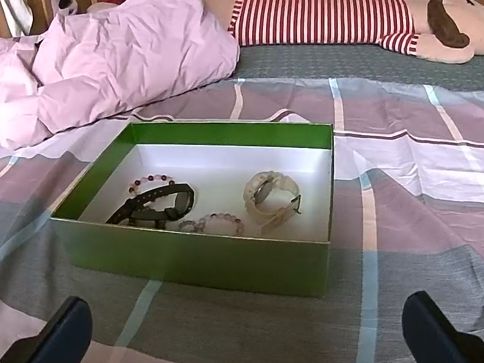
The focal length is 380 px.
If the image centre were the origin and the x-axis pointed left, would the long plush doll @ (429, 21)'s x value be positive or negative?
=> negative
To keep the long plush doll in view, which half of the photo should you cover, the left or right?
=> left
